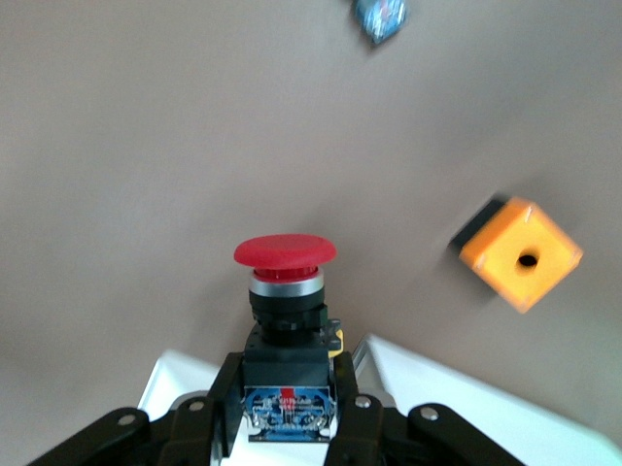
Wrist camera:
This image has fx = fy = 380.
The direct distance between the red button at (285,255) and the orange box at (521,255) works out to 297 mm.
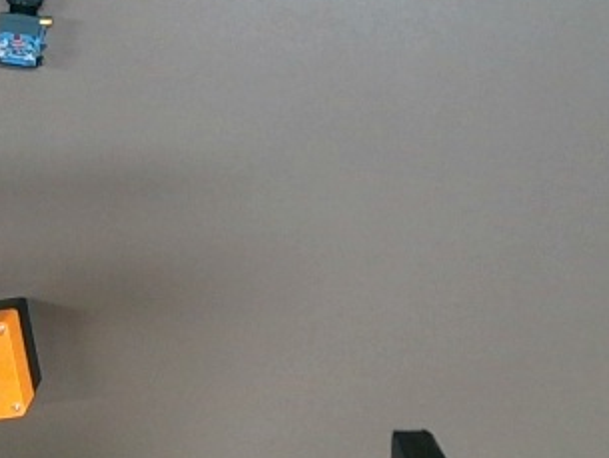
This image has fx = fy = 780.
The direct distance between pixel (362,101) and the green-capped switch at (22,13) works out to 279 mm.
